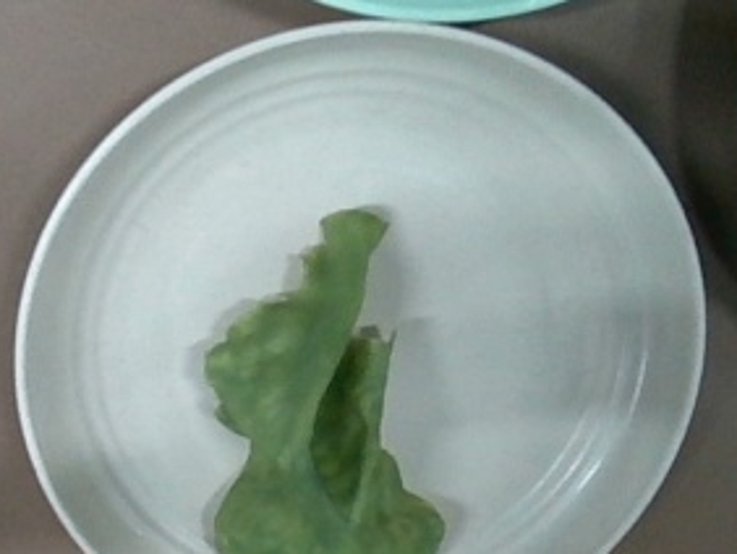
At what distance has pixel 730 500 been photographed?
1.163ft

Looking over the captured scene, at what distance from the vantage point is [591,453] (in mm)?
329

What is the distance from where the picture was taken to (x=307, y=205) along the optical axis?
0.979ft

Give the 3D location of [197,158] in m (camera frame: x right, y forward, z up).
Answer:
(-0.048, 0.286, 0.033)

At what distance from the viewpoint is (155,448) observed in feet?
1.012

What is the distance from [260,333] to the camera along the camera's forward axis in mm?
287

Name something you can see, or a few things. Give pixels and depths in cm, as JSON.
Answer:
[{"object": "lettuce", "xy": [317, 453], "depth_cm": 28.9}]

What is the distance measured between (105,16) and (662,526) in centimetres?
24.4

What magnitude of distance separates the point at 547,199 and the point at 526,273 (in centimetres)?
2.3

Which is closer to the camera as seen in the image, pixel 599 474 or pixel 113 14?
pixel 113 14

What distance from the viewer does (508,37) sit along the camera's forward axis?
11.81 inches

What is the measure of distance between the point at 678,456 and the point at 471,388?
7.7 cm

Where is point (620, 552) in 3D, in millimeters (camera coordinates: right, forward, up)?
(86, 354, -95)

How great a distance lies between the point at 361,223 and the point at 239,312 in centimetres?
4.6

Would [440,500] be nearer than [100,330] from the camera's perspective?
No

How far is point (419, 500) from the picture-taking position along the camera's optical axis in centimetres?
32.4

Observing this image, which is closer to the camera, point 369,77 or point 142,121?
point 142,121

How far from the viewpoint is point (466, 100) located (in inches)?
11.39
